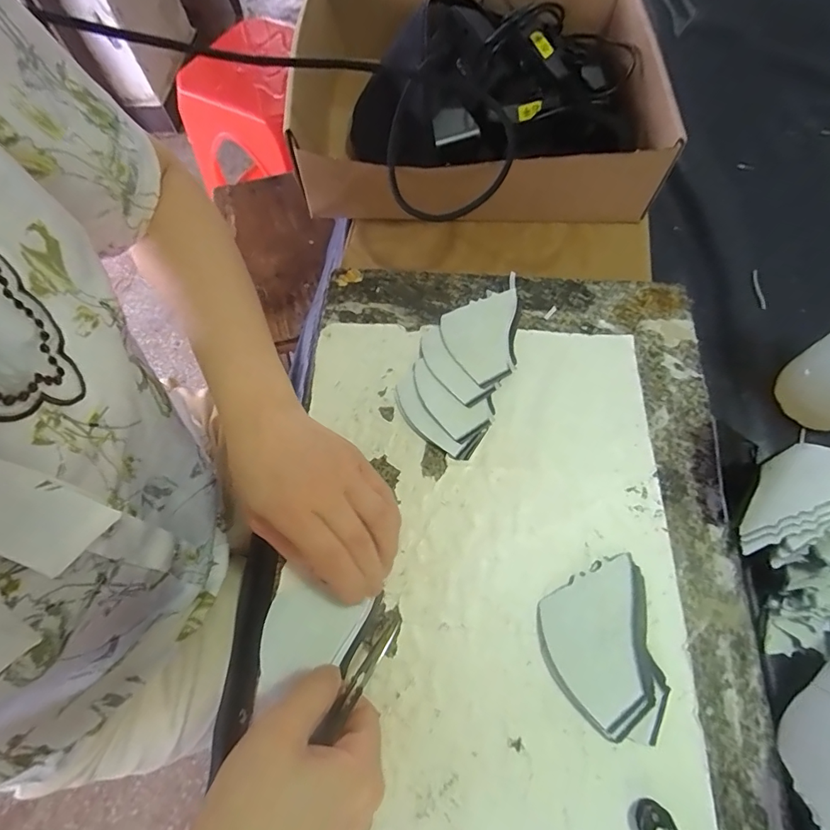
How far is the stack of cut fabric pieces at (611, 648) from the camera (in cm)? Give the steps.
Opposite edges: (603, 558), (648, 746)
Real size ~ 11.6 cm
Size in the image = sqrt((648 - 603)**2 + (746 - 558)**2) = 193 px
Focal length ~ 450 px
Depth = focal length * real size / size in the image = 450 * 11.6 / 193 = 27.0 cm
